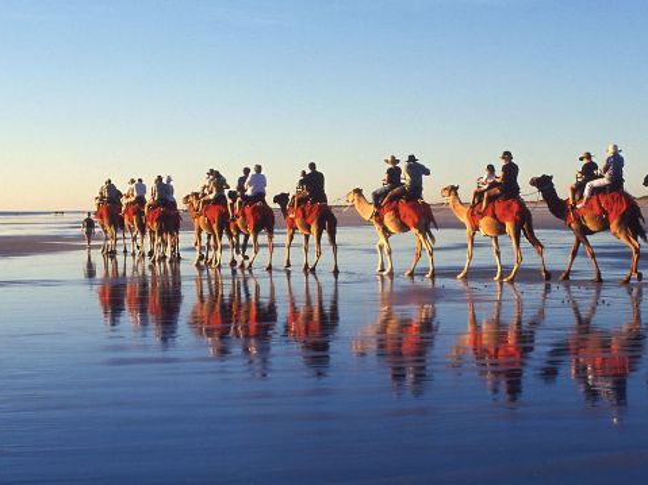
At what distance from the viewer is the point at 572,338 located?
12141 millimetres

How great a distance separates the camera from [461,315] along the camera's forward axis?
15002 millimetres

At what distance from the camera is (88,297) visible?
18.9m

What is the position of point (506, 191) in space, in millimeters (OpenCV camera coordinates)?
(3103, -874, 22530)

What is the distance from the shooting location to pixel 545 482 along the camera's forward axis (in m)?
6.13

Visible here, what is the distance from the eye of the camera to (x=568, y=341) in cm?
1192

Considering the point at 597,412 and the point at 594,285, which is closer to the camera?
the point at 597,412

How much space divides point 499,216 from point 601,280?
106 inches

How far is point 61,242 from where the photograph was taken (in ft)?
157

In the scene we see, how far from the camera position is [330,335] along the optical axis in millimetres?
12954

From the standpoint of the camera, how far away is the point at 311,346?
12.0 m

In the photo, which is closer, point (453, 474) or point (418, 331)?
point (453, 474)

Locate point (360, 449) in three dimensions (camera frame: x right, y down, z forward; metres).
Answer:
(0.19, 1.08, 6.97)

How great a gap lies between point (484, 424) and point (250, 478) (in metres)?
1.76

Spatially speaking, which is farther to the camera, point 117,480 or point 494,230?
point 494,230

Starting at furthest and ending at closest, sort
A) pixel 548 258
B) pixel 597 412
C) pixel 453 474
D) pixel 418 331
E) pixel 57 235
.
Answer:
1. pixel 57 235
2. pixel 548 258
3. pixel 418 331
4. pixel 597 412
5. pixel 453 474

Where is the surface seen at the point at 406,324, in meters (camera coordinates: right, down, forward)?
(0.86, 0.86, 13.90)

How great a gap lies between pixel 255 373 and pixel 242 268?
17.6 metres

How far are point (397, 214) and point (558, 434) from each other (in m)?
17.5

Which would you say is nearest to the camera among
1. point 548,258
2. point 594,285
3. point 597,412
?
point 597,412

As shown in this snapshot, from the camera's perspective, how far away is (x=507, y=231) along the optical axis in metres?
22.6

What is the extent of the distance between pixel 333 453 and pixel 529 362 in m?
3.82

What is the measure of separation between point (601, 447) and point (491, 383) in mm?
2439
